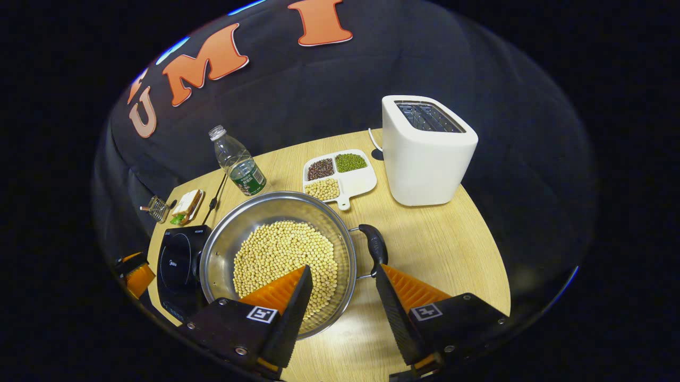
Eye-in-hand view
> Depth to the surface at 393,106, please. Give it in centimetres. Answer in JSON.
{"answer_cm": 25.8}
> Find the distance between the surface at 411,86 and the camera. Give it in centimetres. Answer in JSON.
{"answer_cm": 38.9}
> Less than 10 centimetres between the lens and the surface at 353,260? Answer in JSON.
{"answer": false}
